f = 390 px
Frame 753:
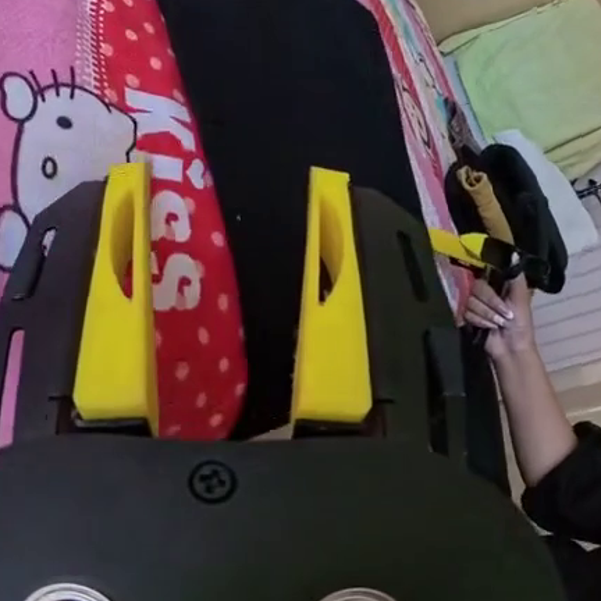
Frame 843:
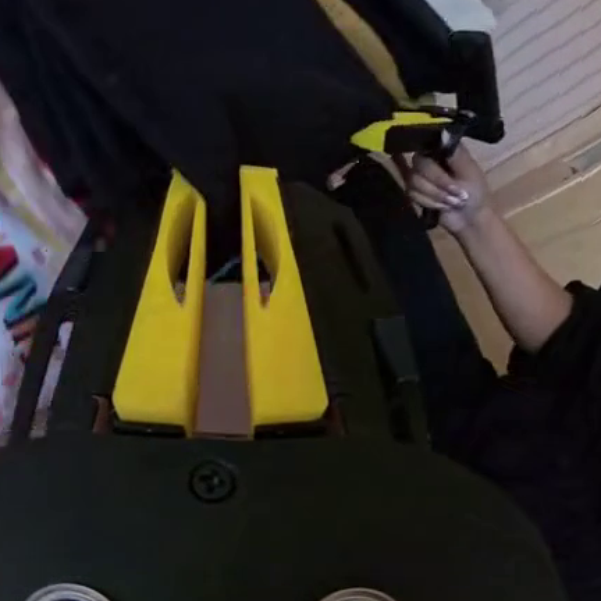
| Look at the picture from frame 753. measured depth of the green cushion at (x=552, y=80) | 228 cm. |
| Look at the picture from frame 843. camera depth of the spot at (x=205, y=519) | 5 cm. |
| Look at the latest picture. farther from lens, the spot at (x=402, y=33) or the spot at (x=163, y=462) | The spot at (x=402, y=33). |
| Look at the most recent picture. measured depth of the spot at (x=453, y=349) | 55 cm. |
